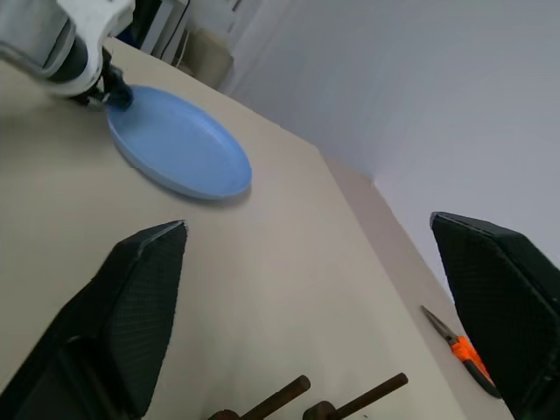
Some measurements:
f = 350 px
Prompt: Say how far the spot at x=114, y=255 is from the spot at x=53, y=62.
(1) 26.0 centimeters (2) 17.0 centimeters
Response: 1

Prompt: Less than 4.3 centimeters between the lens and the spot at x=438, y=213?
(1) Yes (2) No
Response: 2

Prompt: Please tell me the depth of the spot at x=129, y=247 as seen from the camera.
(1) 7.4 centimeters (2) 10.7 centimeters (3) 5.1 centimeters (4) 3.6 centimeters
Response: 1

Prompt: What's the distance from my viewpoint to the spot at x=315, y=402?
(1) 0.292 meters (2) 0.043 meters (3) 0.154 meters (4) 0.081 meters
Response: 1

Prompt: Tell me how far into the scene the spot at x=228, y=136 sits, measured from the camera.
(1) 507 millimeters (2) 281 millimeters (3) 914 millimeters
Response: 1

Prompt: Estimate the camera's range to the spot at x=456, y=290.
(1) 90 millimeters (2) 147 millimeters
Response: 1

